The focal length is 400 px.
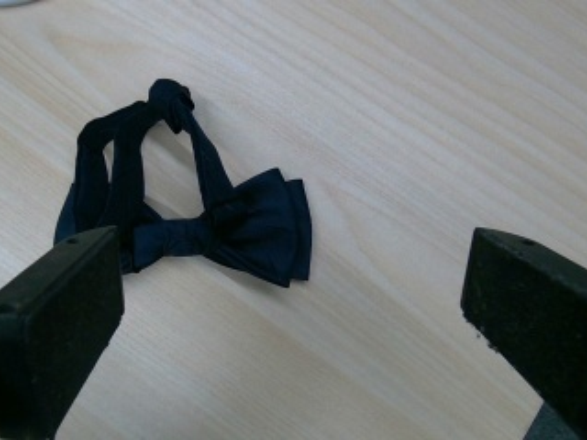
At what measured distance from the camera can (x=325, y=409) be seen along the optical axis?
18.5 centimetres

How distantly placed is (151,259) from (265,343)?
0.213ft

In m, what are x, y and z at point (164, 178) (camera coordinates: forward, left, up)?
(0.188, 0.063, 0.020)

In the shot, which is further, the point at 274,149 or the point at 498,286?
the point at 274,149

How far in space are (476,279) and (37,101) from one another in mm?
204

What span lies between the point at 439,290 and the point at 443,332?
0.065 feet

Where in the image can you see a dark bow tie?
(200, 215)

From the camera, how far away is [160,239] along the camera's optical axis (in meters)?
0.169

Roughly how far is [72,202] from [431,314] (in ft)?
0.573

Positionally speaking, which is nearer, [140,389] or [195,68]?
[140,389]

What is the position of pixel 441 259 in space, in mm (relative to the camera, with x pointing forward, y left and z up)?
(200, -71, -19)

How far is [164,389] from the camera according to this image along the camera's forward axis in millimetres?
177

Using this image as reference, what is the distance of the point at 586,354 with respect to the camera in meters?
0.068

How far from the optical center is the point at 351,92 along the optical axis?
0.205 meters

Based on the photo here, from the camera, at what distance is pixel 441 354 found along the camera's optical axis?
7.64 inches

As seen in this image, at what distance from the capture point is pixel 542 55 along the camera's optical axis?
219 mm

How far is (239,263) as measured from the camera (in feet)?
0.569

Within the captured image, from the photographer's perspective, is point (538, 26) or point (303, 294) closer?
point (303, 294)
